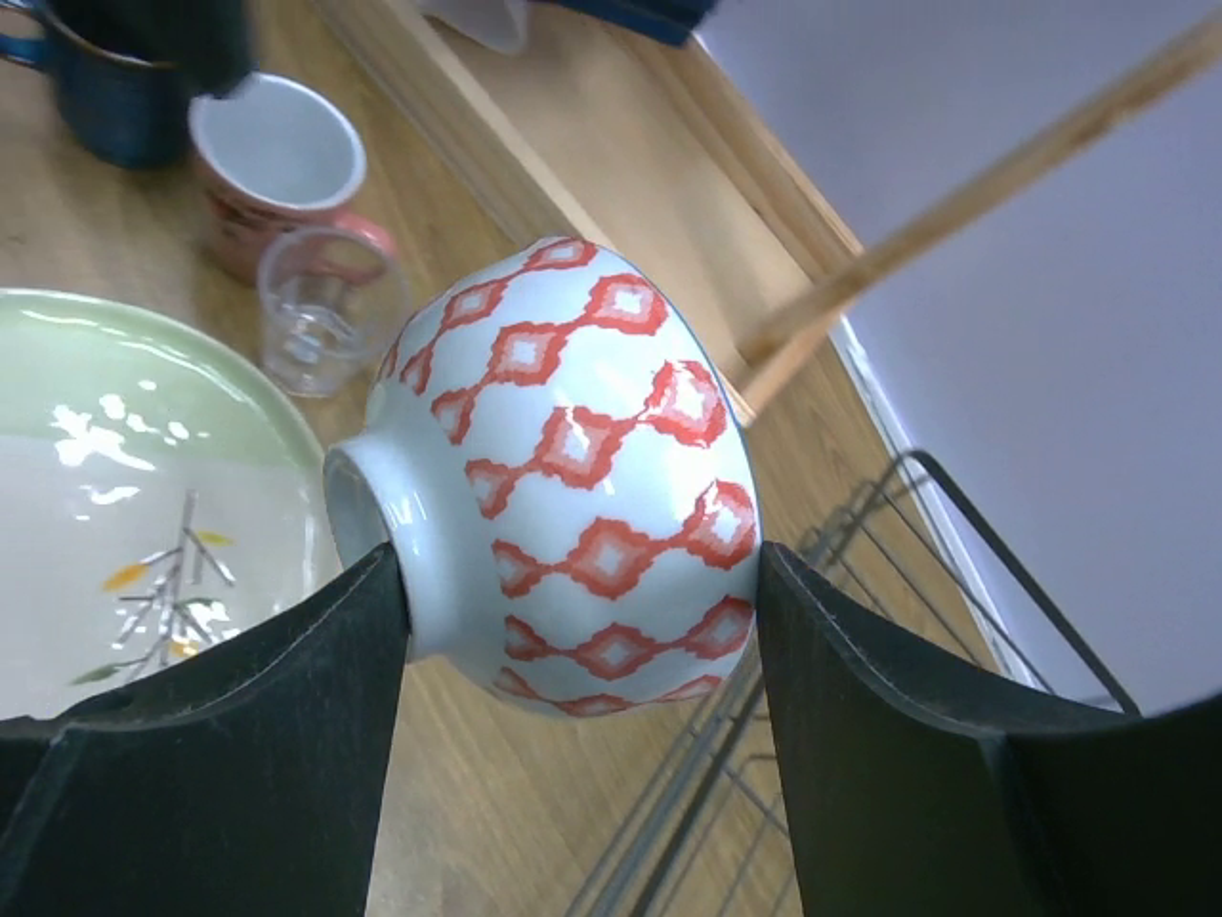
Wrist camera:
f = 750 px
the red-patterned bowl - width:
0.066 m
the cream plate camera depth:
0.298 m
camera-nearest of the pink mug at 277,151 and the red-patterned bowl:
the red-patterned bowl
